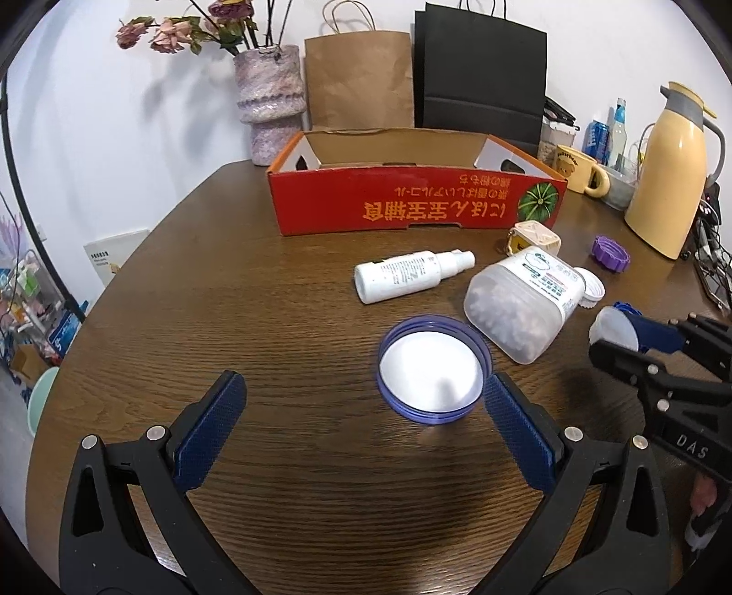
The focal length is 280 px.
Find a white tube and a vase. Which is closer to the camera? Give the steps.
White tube: at (400, 275), depth ≈ 19.3 cm
Vase: at (270, 85), depth ≈ 36.9 cm
Compare the depths: 19.3 < 36.9
Closer: white tube
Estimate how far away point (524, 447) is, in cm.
6.8
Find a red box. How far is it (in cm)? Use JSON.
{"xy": [395, 178], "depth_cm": 24.2}
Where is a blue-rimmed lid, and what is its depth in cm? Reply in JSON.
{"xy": [435, 366], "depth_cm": 16.1}
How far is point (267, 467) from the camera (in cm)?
11.9
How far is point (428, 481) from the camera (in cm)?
11.4
